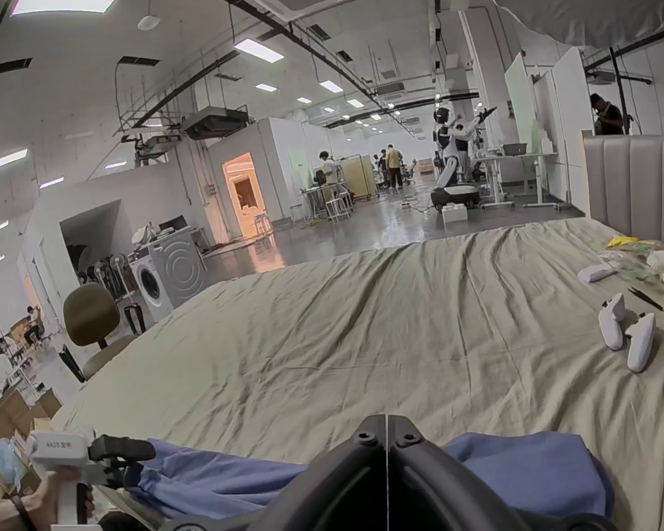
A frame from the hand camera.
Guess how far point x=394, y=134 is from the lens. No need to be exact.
6.9 metres
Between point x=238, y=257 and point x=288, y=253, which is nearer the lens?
point x=288, y=253
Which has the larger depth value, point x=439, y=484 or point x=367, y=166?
point x=367, y=166
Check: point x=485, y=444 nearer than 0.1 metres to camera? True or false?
false
